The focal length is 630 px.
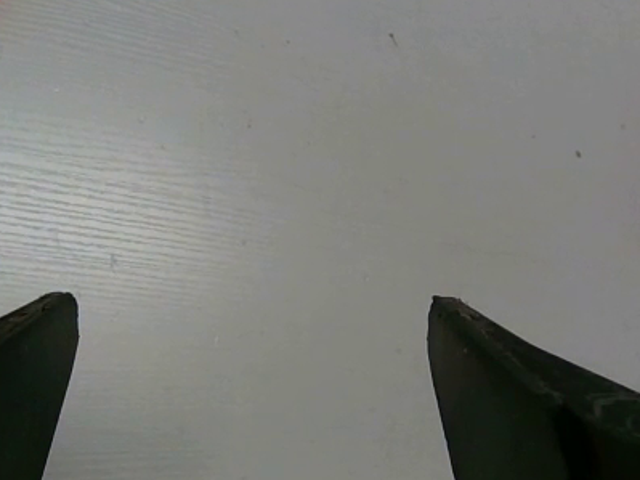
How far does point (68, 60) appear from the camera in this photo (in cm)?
33.6

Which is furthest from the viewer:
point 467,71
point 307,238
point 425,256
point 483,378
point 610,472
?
point 467,71

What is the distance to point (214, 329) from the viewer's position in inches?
14.25

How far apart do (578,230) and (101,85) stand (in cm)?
39.7

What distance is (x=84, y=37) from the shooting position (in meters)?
0.342

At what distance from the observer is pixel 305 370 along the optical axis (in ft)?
1.279

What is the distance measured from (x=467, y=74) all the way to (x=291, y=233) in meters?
0.206

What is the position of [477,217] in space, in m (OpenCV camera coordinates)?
(0.117, -0.017, 0.482)

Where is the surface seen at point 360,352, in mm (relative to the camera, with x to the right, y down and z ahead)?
(25, 73, 412)

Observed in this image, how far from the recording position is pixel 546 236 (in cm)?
51.9

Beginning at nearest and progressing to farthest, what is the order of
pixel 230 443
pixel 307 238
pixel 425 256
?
pixel 230 443, pixel 307 238, pixel 425 256

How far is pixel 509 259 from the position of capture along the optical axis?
494 mm

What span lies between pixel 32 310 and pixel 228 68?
287 mm

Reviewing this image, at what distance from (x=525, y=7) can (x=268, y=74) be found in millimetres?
263

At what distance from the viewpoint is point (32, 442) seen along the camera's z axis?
0.121m

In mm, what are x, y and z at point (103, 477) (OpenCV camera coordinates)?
(-113, 124, 320)

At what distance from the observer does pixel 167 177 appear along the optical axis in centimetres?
35.9

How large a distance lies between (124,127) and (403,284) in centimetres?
21.1

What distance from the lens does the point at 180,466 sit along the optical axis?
13.46 inches

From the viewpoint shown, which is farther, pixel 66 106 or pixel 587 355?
pixel 587 355

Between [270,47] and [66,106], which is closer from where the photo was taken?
[66,106]

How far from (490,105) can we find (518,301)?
0.154 m
